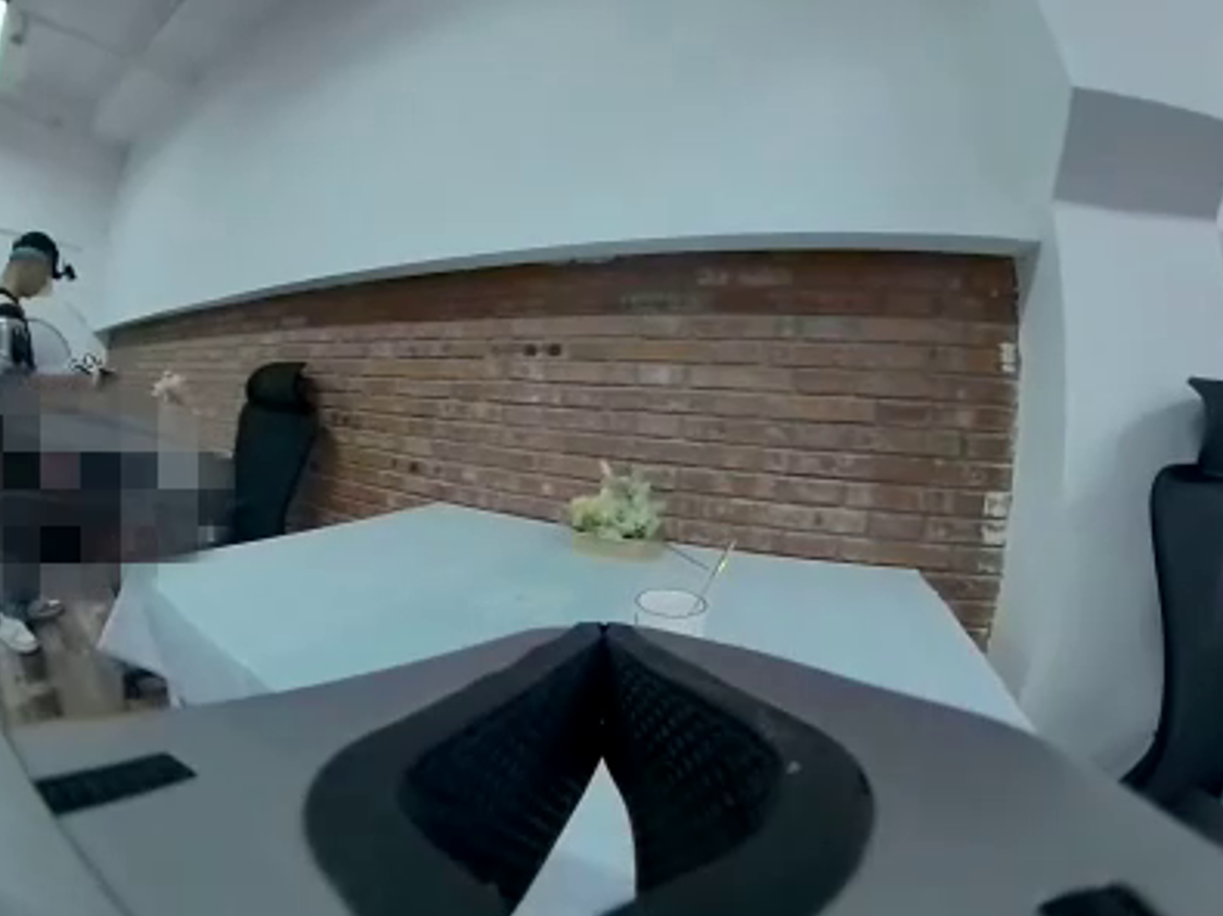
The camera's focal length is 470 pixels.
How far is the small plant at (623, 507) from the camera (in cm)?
95.8
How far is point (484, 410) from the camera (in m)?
1.234
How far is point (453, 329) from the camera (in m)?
1.289
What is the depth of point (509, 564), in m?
0.818
